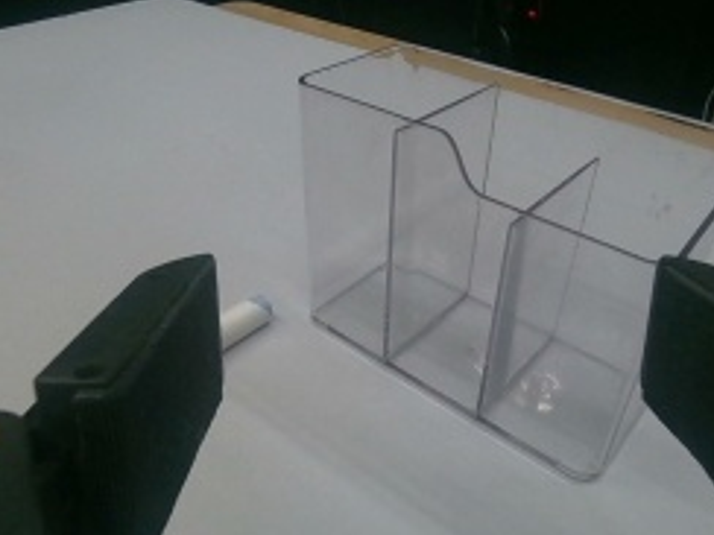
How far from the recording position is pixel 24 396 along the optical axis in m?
0.224

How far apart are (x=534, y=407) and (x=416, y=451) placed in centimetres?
4.1

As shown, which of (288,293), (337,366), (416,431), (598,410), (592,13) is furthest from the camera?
(592,13)

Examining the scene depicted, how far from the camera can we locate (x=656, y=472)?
0.669 ft

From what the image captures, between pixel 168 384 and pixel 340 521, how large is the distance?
0.428ft

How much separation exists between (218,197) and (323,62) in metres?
0.240

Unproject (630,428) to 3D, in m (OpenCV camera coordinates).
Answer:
(0.089, 0.052, 0.206)

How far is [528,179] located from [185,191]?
0.195m

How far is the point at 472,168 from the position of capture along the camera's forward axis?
0.228 metres

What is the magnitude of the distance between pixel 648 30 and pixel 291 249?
184.1 cm

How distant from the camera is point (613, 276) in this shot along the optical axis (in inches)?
6.19

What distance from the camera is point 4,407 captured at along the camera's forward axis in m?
0.220

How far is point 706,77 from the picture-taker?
66.37 inches

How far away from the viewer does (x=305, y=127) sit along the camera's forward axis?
212 mm

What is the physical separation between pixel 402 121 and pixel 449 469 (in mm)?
110

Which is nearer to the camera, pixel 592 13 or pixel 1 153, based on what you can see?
pixel 1 153

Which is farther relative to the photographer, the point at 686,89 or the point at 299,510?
the point at 686,89

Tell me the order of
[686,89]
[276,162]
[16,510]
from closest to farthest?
1. [16,510]
2. [276,162]
3. [686,89]

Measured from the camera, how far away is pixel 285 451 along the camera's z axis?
8.16 inches

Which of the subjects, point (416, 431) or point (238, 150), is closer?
point (416, 431)

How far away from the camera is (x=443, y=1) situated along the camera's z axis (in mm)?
1675

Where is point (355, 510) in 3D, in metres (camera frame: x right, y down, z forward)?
(0.000, 0.072, 0.191)

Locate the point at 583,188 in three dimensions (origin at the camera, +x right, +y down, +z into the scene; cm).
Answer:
(7.4, -2.6, 20.5)
